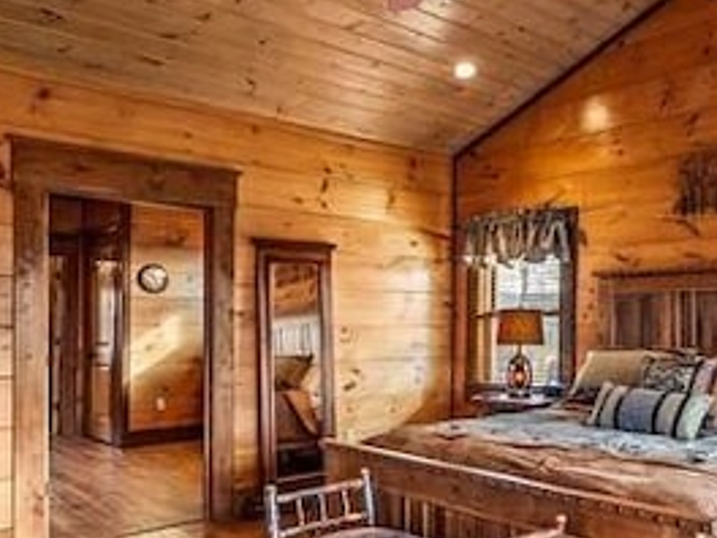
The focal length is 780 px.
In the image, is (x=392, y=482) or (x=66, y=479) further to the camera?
(x=66, y=479)

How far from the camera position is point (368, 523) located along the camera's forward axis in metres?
3.19

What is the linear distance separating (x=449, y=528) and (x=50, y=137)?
334 cm

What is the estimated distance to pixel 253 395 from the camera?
5.60 m

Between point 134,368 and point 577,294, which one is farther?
point 134,368

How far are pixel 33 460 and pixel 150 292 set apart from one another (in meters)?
4.08

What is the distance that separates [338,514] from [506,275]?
3024 mm

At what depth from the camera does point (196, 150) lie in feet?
17.9

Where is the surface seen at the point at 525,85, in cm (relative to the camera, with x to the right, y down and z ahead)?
(124, -133, 568)

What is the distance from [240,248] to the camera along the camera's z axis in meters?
5.61

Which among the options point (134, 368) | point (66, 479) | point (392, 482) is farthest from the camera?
point (134, 368)

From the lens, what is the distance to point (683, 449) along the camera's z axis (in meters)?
3.00

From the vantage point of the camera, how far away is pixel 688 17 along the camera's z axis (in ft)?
15.6

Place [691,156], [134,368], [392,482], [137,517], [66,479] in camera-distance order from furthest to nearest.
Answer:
[134,368] → [66,479] → [137,517] → [691,156] → [392,482]

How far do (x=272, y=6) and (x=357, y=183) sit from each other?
1.72 m

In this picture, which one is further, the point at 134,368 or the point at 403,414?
the point at 134,368

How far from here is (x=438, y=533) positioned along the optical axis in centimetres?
299

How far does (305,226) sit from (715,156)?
114 inches

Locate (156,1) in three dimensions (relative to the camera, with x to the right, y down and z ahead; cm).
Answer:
(-98, -137, 455)

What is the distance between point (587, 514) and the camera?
7.71 feet

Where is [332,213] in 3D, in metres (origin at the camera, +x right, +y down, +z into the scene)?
(-0.14, -0.39, 6.00)

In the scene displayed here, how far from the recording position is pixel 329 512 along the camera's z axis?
3744mm

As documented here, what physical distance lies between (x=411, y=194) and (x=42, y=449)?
3.13 meters
